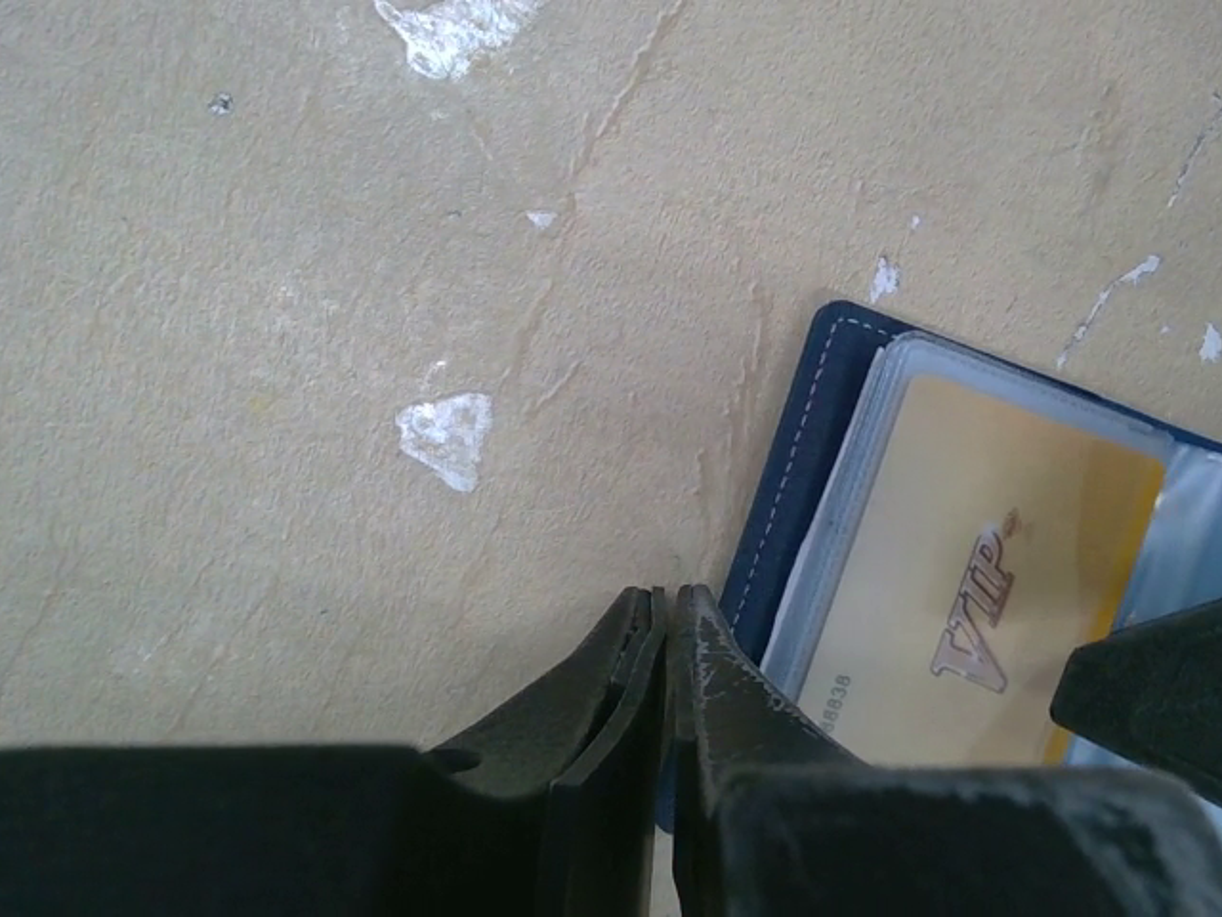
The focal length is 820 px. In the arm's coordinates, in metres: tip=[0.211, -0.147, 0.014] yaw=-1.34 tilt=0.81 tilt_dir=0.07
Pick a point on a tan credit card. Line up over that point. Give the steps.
Tan credit card: pixel (1012, 501)
Where the gripper would land: (667, 600)
Error right in the picture ≈ 0.065 m
Error up in the picture ≈ 0.018 m
Picture right, in the arm's axes = (cos(yaw), sin(yaw)) = (cos(-1.34), sin(-1.34)) = (0.229, -0.973)
Picture up, in the arm's axes = (-sin(yaw), cos(yaw)) = (0.973, 0.229)
Move = error right * picture right + error up * picture up = 0.065 * (0.229, -0.973) + 0.018 * (0.973, 0.229) = (0.032, -0.059) m
New position = tip + move = (0.211, -0.147) + (0.032, -0.059) = (0.243, -0.206) m
Length of the move = sqrt(0.032^2 + (-0.059)^2) = 0.067 m
Lined up before the move (within 0.02 m)? 0.067 >= 0.02, so no
